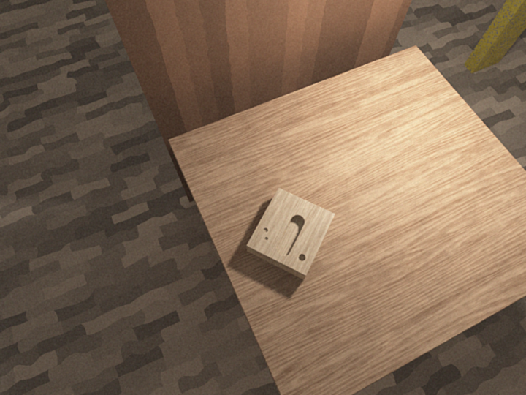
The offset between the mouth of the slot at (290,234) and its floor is 2 centimeters.
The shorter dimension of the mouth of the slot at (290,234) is 3 centimeters.
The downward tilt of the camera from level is 65°.
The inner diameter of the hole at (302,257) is 2 centimeters.
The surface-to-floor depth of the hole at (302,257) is 1 centimeter.
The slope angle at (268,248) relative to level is 0°.
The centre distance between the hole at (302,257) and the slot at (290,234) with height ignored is 6 centimeters.
